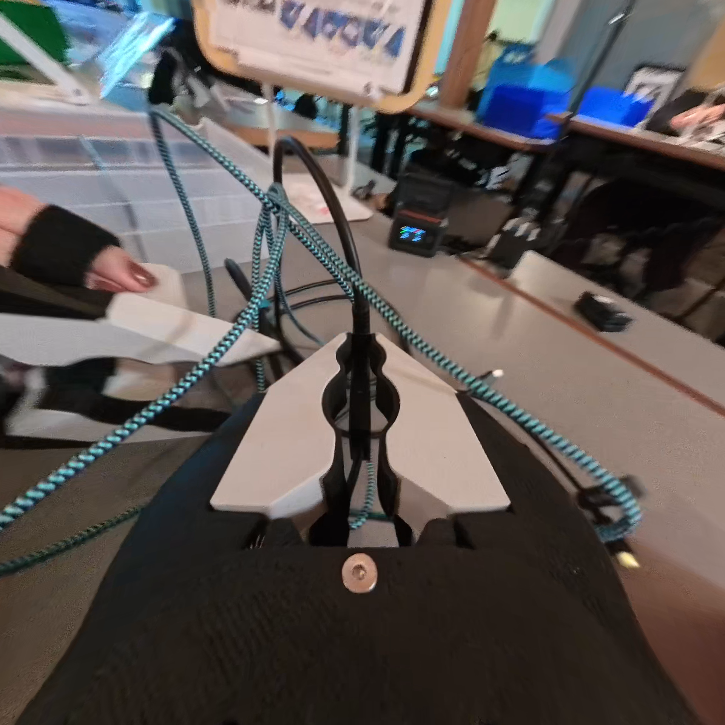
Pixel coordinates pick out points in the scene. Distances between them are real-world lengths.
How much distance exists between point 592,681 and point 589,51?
4318 mm

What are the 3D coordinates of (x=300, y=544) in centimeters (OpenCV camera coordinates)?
(-1.2, 3.5, 5.8)

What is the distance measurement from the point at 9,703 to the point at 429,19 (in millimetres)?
652

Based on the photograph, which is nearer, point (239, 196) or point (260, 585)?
point (260, 585)

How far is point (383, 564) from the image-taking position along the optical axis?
0.051 meters

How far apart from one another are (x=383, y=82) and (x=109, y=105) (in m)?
0.513

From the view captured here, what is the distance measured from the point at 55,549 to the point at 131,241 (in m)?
0.245

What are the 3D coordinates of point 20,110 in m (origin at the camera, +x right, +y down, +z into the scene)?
(-0.350, -0.258, 0.312)

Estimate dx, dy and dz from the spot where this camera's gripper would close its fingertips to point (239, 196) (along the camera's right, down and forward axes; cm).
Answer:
(-12.4, -15.3, 15.3)

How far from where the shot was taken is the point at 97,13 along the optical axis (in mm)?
1257

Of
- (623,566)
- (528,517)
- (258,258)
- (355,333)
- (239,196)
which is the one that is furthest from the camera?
(239,196)

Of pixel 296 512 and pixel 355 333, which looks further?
pixel 355 333

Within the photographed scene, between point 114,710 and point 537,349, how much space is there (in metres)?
0.385

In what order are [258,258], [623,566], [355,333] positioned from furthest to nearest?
1. [623,566]
2. [258,258]
3. [355,333]

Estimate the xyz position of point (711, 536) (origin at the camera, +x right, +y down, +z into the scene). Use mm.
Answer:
(248, 123, 216)

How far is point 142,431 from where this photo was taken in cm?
15.8

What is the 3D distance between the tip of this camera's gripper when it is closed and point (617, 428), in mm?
272

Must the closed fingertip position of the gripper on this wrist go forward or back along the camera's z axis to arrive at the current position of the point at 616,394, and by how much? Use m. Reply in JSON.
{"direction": "forward", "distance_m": 0.157}

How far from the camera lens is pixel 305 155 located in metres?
0.126

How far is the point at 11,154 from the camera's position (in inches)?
12.73

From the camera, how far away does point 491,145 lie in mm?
1543

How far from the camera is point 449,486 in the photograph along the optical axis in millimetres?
68

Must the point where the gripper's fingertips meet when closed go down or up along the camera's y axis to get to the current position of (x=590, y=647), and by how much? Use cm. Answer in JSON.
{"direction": "down", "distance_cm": 5.3}

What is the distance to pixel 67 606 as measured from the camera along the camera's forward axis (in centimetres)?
13.8

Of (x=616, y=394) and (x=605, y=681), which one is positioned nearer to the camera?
(x=605, y=681)

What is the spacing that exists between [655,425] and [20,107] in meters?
0.704

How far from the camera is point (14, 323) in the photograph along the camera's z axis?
0.100 metres
